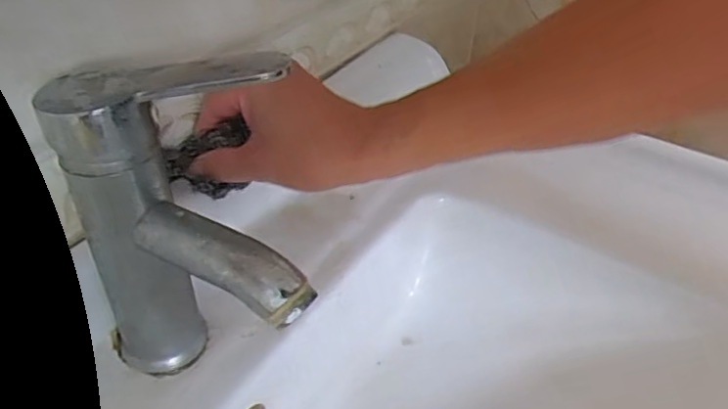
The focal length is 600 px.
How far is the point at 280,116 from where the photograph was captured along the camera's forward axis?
35.7 cm

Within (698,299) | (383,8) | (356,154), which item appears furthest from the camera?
(383,8)

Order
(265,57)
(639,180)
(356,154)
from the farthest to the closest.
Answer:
(639,180)
(356,154)
(265,57)

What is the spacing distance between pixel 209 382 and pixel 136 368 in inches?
1.72

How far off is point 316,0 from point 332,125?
181 mm

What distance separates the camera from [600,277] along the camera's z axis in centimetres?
47.6

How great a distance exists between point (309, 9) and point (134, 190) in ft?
0.86

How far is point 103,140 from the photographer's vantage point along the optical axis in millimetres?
260

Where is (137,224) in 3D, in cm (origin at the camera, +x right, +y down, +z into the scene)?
(-11.0, 1.0, 29.0)

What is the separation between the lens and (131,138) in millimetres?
269

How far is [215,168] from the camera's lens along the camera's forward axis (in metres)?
0.41

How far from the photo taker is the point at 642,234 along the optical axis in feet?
1.58

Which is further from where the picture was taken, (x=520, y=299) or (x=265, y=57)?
(x=520, y=299)

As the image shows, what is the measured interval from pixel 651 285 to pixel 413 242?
0.19 m

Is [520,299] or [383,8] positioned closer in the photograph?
[520,299]

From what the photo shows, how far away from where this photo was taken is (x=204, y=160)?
407mm

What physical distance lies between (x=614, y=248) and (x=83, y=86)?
1.307 feet

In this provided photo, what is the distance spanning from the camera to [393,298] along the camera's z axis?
0.51 metres

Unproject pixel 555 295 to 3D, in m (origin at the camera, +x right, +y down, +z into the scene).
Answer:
(0.155, 0.073, 0.486)

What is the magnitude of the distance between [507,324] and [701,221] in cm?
17.4

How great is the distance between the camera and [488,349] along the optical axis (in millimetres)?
491

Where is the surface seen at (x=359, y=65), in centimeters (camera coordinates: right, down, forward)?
(-0.4, -13.2, 56.9)

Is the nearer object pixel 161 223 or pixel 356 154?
pixel 161 223
